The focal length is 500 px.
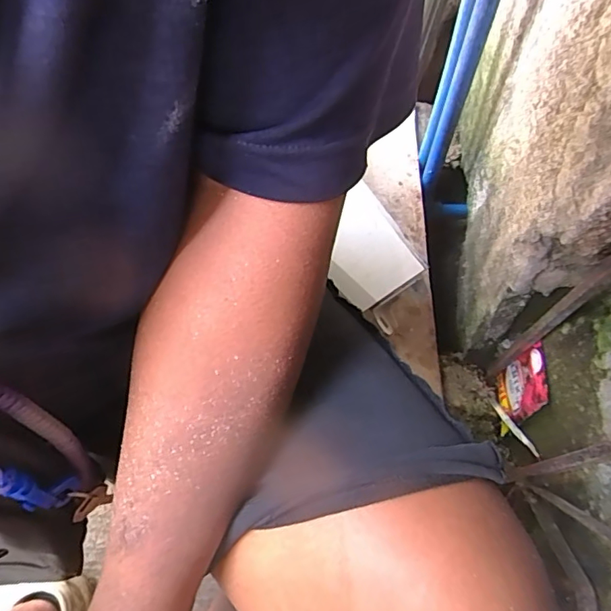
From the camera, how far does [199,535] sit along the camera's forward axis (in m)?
0.255

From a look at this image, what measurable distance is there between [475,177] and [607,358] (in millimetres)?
281

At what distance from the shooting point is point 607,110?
0.296m

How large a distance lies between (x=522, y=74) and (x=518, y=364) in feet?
0.872

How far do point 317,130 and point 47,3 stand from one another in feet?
0.334

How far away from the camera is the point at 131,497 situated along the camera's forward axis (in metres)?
0.253

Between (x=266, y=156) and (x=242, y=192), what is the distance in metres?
0.022

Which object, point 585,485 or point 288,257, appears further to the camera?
point 585,485

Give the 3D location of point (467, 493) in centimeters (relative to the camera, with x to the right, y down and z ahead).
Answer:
(8.1, 9.5, 25.3)

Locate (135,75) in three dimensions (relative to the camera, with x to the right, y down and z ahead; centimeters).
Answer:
(-5.6, -7.6, 16.6)

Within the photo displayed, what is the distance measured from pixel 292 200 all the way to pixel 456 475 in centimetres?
15.7

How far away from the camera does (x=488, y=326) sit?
1.576 ft

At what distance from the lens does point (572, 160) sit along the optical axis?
0.334m

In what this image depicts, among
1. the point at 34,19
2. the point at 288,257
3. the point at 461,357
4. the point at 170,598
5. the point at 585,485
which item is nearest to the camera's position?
the point at 34,19

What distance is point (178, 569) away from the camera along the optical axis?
0.835ft

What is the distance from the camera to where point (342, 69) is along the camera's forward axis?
7.52 inches

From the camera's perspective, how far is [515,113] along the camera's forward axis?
0.451 metres

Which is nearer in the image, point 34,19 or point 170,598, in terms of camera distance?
point 34,19

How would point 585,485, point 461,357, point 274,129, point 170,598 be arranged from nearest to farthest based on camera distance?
point 274,129
point 170,598
point 585,485
point 461,357

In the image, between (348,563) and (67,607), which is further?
(67,607)

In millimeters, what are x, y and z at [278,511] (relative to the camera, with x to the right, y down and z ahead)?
(-14, 105, 256)

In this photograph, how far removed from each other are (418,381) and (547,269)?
0.172m

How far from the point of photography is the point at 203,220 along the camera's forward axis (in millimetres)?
241
